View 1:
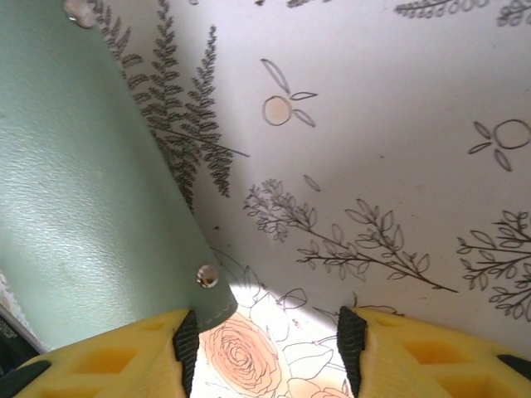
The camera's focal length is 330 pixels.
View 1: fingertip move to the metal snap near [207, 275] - left by 1.9 centimetres, up by 1.2 centimetres, forward by 0.7 centimetres
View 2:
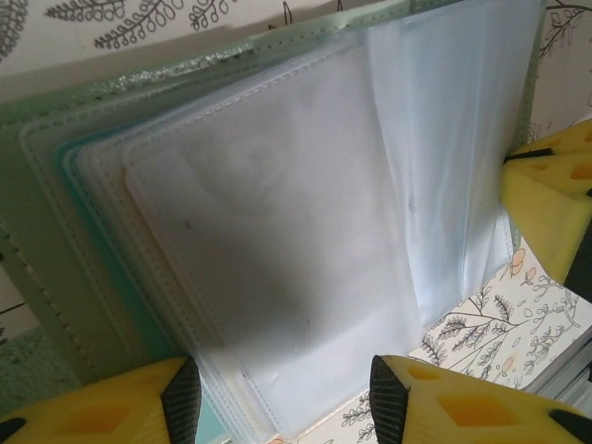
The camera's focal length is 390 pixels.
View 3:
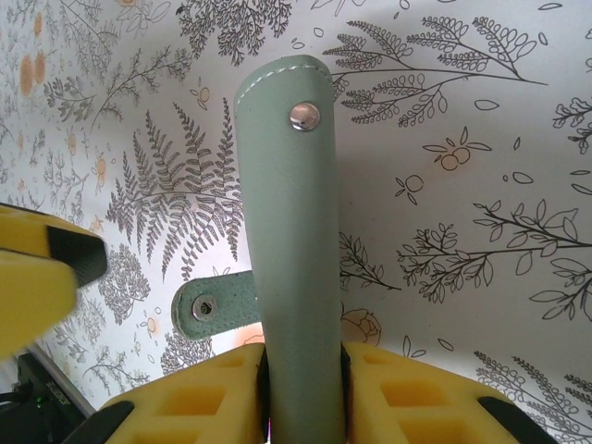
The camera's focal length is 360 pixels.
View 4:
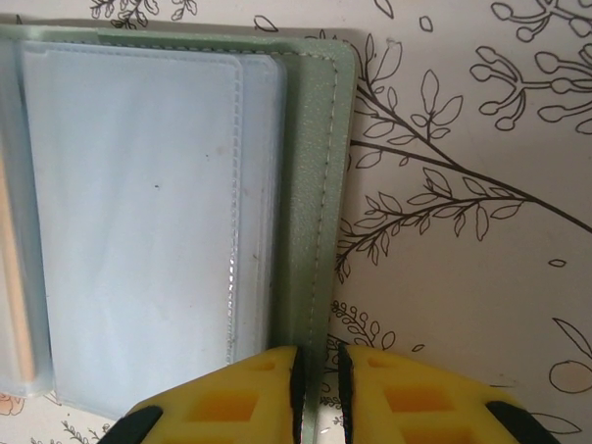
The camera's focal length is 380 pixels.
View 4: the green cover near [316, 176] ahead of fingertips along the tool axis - 0.6 centimetres
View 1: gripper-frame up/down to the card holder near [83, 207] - up by 3.5 centimetres
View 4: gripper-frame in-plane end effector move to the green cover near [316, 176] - left by 0.1 centimetres, up by 4.6 centimetres
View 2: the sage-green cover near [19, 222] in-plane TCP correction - left by 4.9 centimetres, up by 4.3 centimetres
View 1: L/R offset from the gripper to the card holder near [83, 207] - left by 4.8 centimetres
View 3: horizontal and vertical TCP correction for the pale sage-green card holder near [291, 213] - left by 0.3 centimetres, up by 4.5 centimetres
